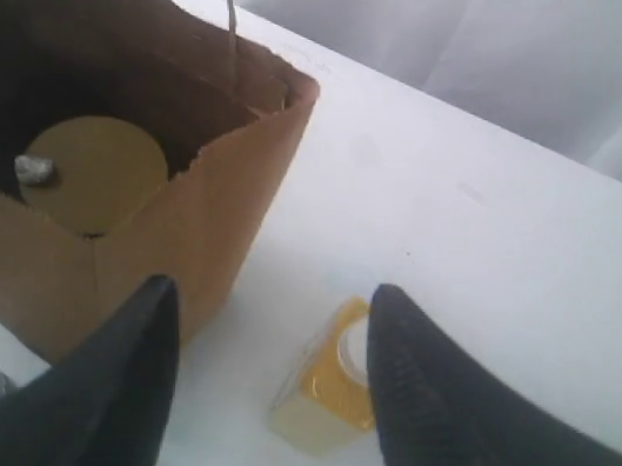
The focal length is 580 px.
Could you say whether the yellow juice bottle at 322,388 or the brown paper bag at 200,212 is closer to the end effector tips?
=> Closer one's the brown paper bag.
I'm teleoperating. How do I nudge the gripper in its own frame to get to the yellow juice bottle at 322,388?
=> You'd move 30 mm to the right, 183 mm down and 194 mm forward.
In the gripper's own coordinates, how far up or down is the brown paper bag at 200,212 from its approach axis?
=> In the gripper frame, the vertical correction needed to align with the brown paper bag at 200,212 is 49 mm down.
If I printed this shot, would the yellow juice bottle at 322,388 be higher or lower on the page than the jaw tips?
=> In the shot, the yellow juice bottle at 322,388 appears lower than the jaw tips.
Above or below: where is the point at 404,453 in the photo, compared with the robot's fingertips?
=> In the photo, the point at 404,453 is below the robot's fingertips.
